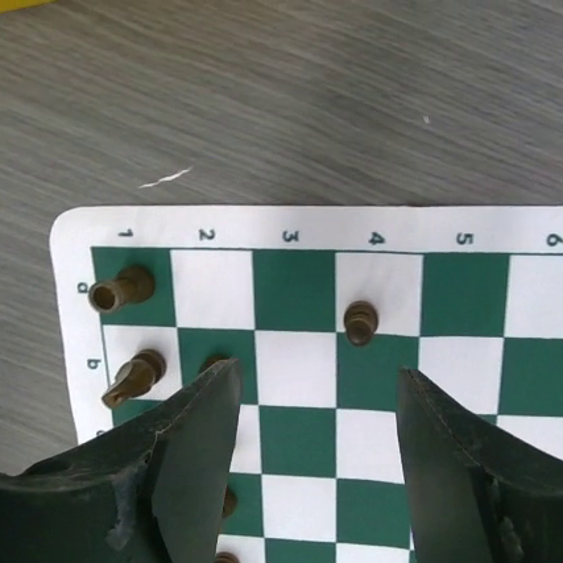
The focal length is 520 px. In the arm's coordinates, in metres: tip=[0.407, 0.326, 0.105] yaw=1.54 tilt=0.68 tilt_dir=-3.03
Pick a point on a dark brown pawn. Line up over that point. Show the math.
Dark brown pawn: pixel (359, 317)
Where the gripper would land: (339, 318)
Offset right in the image ≈ 0.009 m
Offset up in the image ≈ 0.004 m
Image right, in the arm's axes = (cos(yaw), sin(yaw)) = (cos(1.54), sin(1.54)) = (0.031, 1.000)
Image up, in the arm's axes = (-sin(yaw), cos(yaw)) = (-1.000, 0.031)
Move = offset right * image right + offset up * image up = 0.009 * (0.031, 1.000) + 0.004 * (-1.000, 0.031) = (-0.004, 0.009) m
New position = tip + move = (0.407, 0.326) + (-0.004, 0.009) = (0.403, 0.335) m
Length of the move = sqrt((-0.004)^2 + 0.009^2) = 0.010 m
Lined up already (within 0.02 m)? 0.010 < 0.02, so yes
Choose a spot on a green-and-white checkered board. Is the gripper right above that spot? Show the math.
Green-and-white checkered board: pixel (495, 299)
Where the gripper would land: (339, 318)
Offset right in the image ≈ 0.067 m
Offset up in the image ≈ 0.010 m
Image right, in the arm's axes = (cos(yaw), sin(yaw)) = (cos(1.54), sin(1.54)) = (0.031, 1.000)
Image up, in the arm's axes = (-sin(yaw), cos(yaw)) = (-1.000, 0.031)
Move = offset right * image right + offset up * image up = 0.067 * (0.031, 1.000) + 0.010 * (-1.000, 0.031) = (-0.008, 0.067) m
New position = tip + move = (0.407, 0.326) + (-0.008, 0.067) = (0.399, 0.393) m
Length of the move = sqrt((-0.008)^2 + 0.067^2) = 0.067 m
Lined up (within 0.02 m)? 0.067 >= 0.02, so no
